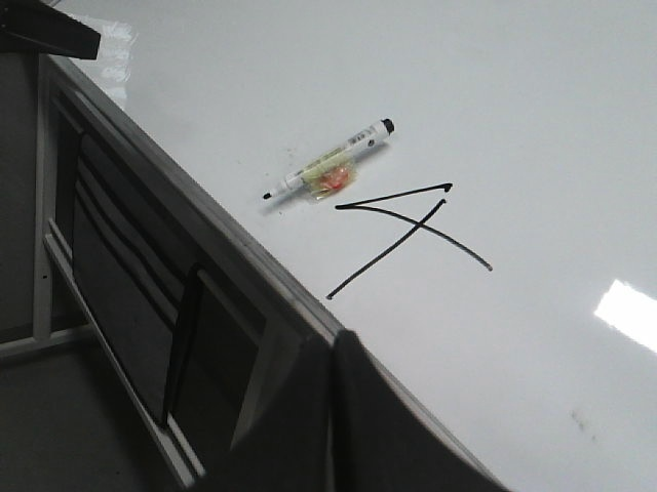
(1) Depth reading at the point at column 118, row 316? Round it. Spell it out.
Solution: Eighty-one centimetres
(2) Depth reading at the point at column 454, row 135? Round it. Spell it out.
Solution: Forty-four centimetres
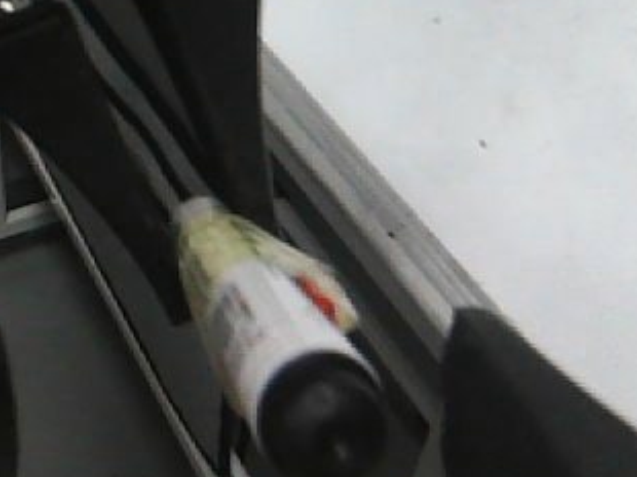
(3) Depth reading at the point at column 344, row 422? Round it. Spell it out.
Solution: Twelve centimetres
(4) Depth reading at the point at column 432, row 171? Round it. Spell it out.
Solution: Thirty-five centimetres
